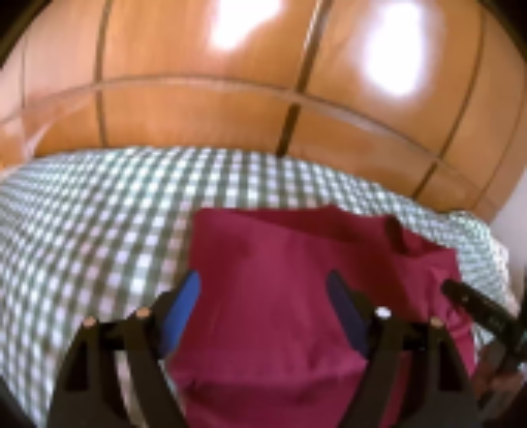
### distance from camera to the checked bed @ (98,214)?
about 9 inches

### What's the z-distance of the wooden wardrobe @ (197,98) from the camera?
about 11 inches

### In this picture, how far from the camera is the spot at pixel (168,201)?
about 10 inches

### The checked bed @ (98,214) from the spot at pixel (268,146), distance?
about 12 inches

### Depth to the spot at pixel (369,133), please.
about 13 inches

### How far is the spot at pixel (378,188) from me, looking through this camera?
about 15 inches

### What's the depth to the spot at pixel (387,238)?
about 11 inches

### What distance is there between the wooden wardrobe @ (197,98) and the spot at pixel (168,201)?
about 7 inches

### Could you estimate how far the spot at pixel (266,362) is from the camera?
about 5 inches

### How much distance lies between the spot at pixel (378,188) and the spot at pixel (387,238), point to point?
about 6 inches

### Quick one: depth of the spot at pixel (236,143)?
about 14 inches

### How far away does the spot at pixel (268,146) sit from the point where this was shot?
about 14 inches

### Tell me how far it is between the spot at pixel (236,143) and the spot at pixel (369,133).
about 10 inches

